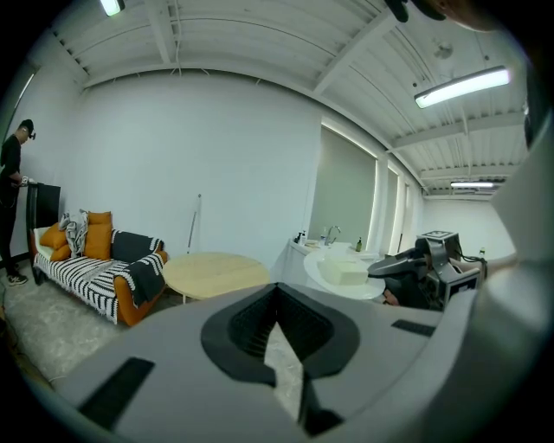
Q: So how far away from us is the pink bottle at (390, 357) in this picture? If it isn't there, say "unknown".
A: unknown
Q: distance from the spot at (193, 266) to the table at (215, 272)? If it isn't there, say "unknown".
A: Somewhere around 141 mm.
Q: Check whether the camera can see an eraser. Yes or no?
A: No.
